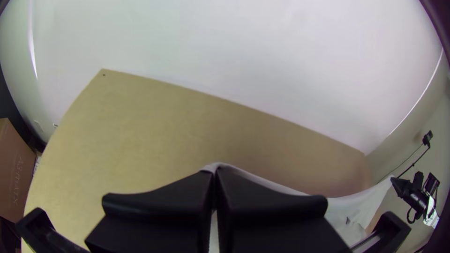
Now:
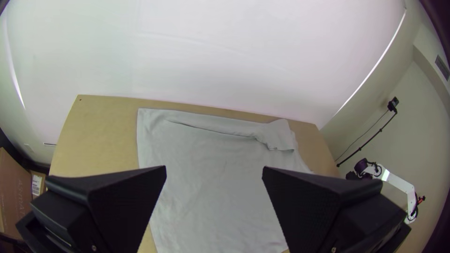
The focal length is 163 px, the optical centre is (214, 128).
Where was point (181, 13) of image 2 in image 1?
out of view
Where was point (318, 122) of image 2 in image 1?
[364, 149]
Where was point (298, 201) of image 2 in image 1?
on the gripper
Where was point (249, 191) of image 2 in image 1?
hidden
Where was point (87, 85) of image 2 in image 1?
[116, 57]
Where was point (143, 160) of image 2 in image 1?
hidden
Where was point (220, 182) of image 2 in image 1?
hidden
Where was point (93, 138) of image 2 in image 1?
[111, 132]
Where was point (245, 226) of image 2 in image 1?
out of view
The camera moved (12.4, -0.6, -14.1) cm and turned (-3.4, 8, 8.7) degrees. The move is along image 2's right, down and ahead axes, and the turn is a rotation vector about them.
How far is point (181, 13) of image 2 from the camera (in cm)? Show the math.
In image 1: out of view, so can't triangulate
Depth by eye ≈ 33.7 cm
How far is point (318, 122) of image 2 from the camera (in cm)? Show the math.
In image 1: (364, 149)
Lens distortion: too large to triangulate
Depth by eye ≈ 94.1 cm
